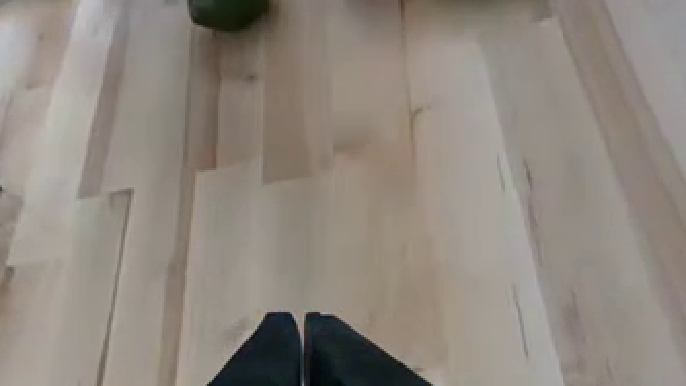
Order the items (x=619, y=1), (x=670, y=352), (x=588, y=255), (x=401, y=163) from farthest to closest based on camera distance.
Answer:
1. (x=619, y=1)
2. (x=401, y=163)
3. (x=588, y=255)
4. (x=670, y=352)

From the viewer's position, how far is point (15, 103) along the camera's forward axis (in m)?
0.50

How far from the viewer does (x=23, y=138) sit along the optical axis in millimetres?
471

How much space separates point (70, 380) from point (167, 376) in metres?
0.06

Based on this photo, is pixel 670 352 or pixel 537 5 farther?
pixel 537 5

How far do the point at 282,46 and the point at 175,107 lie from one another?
0.275 ft

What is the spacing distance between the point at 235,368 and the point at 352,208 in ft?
0.92

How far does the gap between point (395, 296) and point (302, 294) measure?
4.7 cm

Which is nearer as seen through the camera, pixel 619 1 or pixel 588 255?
pixel 588 255

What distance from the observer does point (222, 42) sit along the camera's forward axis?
18.78 inches

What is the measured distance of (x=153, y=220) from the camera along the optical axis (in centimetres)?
39.1

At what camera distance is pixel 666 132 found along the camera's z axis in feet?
1.12

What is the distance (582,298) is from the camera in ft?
0.99

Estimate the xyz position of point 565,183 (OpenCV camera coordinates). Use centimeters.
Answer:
(10.4, -0.4, 33.9)

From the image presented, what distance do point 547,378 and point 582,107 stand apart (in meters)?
0.15

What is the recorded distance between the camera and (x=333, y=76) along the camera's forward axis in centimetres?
42.5

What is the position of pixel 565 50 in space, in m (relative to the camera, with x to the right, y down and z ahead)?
(0.119, -0.078, 0.391)

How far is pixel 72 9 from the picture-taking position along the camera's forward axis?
0.56 metres

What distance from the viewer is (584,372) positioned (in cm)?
28.4

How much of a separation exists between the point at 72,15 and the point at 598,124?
429 millimetres

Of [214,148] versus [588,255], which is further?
[214,148]

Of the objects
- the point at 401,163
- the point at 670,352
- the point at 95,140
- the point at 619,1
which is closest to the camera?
the point at 670,352

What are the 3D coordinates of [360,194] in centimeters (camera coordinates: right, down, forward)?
(0.8, 0.1, 36.5)
